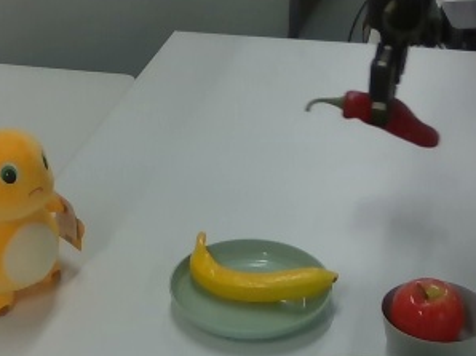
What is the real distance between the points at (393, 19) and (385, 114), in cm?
12.8
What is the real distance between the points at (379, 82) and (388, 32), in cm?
6.0
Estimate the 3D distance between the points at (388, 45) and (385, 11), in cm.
4.1
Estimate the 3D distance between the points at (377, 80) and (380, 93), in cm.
2.6
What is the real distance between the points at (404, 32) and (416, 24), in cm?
1.6
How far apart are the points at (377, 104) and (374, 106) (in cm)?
0.5
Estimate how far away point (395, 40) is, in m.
1.192
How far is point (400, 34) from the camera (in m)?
1.187
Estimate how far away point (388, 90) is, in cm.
120.8
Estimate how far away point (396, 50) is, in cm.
120.0
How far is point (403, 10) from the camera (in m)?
1.169
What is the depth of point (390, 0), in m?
1.170
